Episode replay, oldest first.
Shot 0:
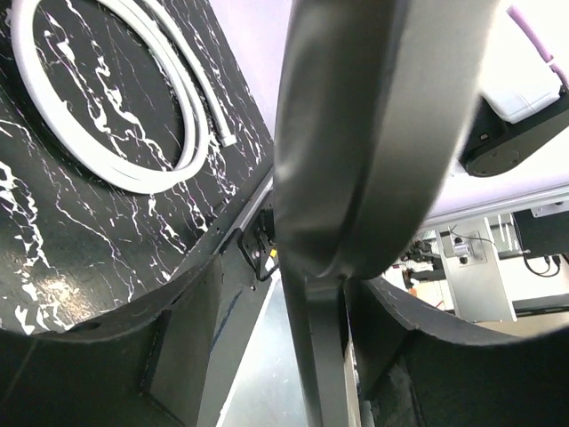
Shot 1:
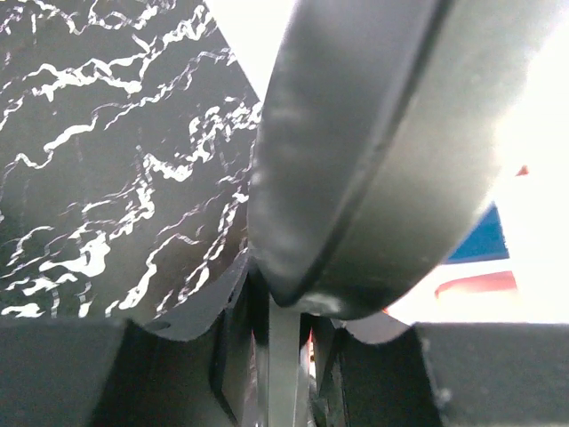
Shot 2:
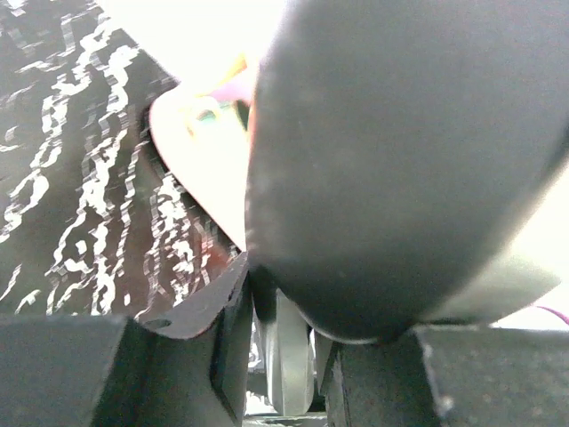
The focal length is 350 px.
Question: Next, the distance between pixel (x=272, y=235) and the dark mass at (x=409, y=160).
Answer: 39mm

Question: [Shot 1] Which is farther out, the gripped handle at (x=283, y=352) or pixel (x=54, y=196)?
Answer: Pixel (x=54, y=196)

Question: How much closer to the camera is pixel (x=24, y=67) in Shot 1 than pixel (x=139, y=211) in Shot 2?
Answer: 130mm

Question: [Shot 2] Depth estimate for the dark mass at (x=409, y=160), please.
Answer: 53mm

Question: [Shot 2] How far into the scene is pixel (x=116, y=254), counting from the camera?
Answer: 364mm

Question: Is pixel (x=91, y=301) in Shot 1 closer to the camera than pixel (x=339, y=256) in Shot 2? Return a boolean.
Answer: False

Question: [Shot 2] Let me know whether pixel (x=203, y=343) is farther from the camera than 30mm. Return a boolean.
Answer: True

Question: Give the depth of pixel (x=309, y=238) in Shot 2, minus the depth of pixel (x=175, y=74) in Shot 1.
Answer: -368mm

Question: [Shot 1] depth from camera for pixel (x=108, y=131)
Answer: 340mm

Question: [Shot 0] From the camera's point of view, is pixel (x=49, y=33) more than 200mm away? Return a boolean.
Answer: True

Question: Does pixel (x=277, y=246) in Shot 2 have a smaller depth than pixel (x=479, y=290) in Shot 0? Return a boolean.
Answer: True

